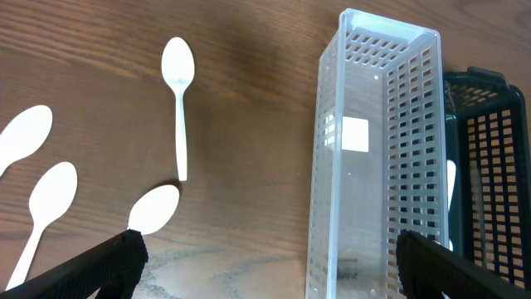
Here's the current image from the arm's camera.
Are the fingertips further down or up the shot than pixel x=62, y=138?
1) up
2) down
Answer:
2
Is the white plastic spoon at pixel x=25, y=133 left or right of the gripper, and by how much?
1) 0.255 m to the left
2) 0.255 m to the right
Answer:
1
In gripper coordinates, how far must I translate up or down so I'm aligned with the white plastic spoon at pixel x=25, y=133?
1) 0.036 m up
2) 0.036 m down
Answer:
2
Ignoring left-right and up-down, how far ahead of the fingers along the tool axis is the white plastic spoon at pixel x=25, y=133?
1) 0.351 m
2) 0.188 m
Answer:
2
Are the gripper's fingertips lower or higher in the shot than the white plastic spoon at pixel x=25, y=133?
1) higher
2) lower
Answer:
2
